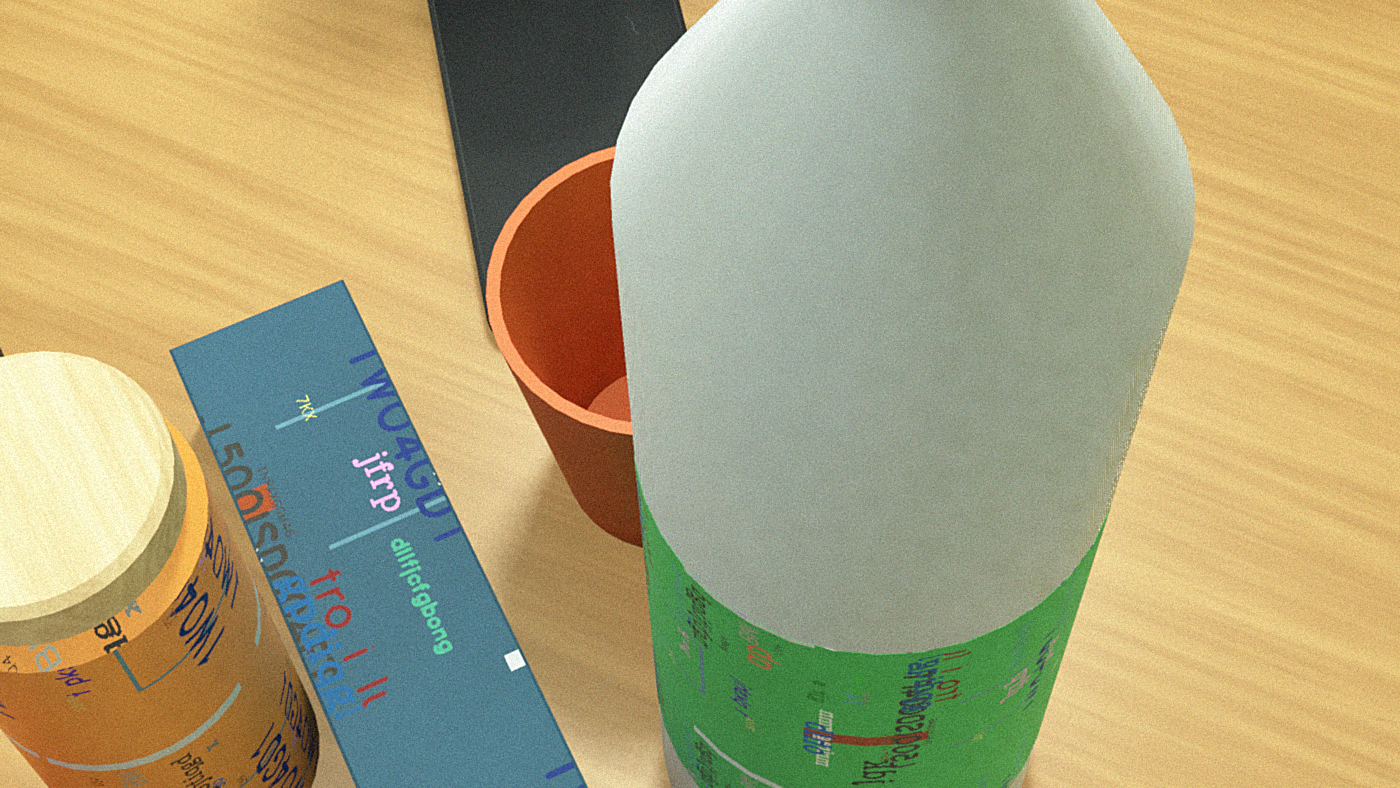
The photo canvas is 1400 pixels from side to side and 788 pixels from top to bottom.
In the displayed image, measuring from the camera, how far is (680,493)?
367 millimetres

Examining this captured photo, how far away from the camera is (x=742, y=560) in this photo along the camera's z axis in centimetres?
36.8

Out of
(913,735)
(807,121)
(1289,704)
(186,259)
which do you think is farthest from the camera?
(186,259)

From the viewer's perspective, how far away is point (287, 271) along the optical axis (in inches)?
23.93

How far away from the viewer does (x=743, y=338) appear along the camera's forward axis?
315 mm

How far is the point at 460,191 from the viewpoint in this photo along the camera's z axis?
619mm

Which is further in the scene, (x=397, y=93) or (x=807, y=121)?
(x=397, y=93)

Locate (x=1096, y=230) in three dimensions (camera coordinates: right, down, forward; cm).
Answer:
(5.5, -2.3, 30.8)

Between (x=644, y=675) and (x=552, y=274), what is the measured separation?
10.1 cm

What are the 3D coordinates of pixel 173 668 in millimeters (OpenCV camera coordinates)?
(-102, 53, 431)

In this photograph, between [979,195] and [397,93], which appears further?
[397,93]

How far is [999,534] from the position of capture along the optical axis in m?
0.349

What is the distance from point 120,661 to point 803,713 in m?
0.127

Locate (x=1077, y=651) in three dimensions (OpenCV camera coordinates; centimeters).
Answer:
(9.3, 6.3, 54.9)

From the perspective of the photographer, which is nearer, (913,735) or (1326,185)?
(913,735)

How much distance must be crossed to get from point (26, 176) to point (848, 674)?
334mm

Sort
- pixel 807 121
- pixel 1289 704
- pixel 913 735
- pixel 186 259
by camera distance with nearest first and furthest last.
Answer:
1. pixel 807 121
2. pixel 913 735
3. pixel 1289 704
4. pixel 186 259

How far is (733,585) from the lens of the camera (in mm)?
380

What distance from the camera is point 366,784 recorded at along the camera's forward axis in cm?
49.6

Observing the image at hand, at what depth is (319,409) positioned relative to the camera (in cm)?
54.3

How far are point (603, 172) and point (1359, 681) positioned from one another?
0.221m

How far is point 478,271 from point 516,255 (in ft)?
0.276

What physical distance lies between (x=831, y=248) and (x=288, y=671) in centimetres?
24.1
